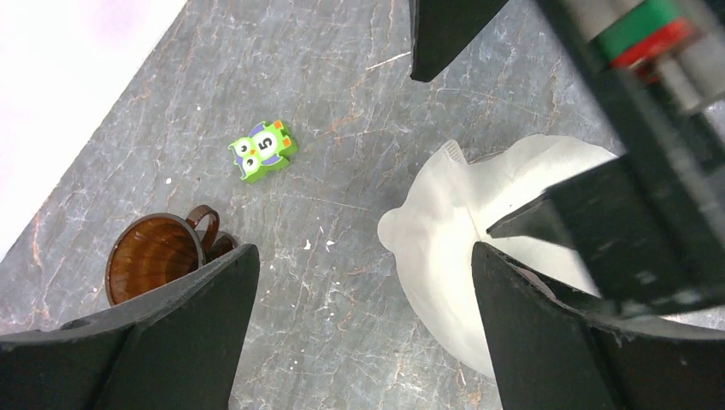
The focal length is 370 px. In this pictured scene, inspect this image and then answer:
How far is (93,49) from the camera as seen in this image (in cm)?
46.8

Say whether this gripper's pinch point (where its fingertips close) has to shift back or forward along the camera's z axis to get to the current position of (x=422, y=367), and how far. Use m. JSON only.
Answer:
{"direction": "forward", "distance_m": 0.195}

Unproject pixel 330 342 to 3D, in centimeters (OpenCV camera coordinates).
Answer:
(-3.8, 13.5, 36.8)

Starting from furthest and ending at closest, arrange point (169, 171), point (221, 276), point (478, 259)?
1. point (169, 171)
2. point (478, 259)
3. point (221, 276)

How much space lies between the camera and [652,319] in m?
0.077

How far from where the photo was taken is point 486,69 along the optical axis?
389mm

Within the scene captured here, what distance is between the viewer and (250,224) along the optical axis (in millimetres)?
414

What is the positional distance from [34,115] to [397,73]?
452mm

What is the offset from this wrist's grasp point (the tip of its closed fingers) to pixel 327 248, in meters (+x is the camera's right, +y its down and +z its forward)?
(-0.041, 0.025, 0.239)

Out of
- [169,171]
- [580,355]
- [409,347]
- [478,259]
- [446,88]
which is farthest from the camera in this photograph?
[169,171]

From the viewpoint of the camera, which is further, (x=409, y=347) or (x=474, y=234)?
(x=409, y=347)

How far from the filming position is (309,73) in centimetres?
43.7

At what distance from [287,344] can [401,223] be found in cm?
27.4

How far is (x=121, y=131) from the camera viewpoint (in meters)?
0.484

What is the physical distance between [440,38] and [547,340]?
12.5 cm

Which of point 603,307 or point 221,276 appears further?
point 221,276

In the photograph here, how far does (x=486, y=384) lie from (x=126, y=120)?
0.530 meters

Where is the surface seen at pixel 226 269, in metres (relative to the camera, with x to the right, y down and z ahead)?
(-0.045, 0.020, 0.117)

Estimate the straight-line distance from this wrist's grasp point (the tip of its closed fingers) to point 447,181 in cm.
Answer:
4.6

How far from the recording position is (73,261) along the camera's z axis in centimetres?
45.8

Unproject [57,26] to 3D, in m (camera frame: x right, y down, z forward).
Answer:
(-0.364, -0.210, 0.430)

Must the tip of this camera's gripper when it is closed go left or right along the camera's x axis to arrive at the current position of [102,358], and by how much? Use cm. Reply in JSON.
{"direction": "left", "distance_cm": 4.3}

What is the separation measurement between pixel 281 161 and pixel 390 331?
0.212 m

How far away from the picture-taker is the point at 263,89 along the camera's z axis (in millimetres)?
447

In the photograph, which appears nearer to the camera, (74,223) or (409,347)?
(409,347)

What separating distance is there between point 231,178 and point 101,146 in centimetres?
20.7

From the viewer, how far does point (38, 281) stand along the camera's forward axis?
46.4cm
